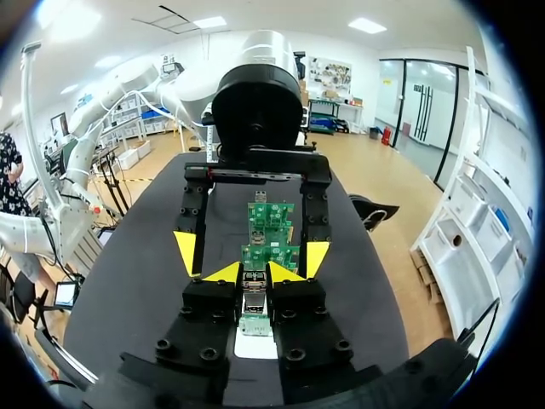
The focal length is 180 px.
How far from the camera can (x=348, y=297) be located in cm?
25.9

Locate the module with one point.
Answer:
(253, 302)

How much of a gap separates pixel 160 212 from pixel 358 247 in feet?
1.691

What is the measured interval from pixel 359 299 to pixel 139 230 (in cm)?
53.0

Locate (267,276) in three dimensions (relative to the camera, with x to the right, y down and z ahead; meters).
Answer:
(0.003, 0.048, 0.105)

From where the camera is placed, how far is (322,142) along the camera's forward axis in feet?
10.379

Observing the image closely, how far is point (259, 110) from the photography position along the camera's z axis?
118mm

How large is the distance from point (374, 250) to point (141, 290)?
49.9 centimetres

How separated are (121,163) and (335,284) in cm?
345.8

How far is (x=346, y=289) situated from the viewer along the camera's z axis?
0.274m

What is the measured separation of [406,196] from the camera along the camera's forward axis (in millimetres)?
1819

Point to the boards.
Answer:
(272, 223)

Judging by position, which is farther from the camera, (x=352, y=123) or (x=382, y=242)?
(x=352, y=123)

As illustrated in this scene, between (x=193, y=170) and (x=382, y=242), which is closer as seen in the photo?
(x=193, y=170)

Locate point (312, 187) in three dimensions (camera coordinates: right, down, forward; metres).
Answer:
(0.043, -0.010, 0.154)

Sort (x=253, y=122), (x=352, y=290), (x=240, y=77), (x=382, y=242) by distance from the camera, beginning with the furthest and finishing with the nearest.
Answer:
(x=382, y=242)
(x=352, y=290)
(x=253, y=122)
(x=240, y=77)

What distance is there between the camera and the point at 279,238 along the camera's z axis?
0.901 ft

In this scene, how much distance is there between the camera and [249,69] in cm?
10.2

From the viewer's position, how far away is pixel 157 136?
3872mm
